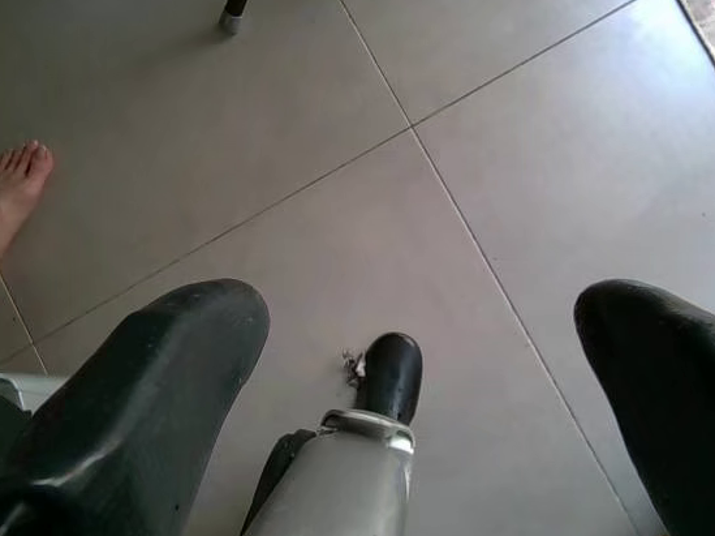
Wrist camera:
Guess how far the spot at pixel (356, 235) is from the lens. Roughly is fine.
Roughly 66 cm.
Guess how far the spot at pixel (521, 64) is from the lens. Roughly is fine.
Roughly 63 cm.
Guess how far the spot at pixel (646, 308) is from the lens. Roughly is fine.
Roughly 8 cm.
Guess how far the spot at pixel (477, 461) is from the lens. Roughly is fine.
Roughly 65 cm.
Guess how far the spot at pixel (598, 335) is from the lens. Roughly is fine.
Roughly 10 cm.
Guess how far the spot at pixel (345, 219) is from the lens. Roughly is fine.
Roughly 66 cm.
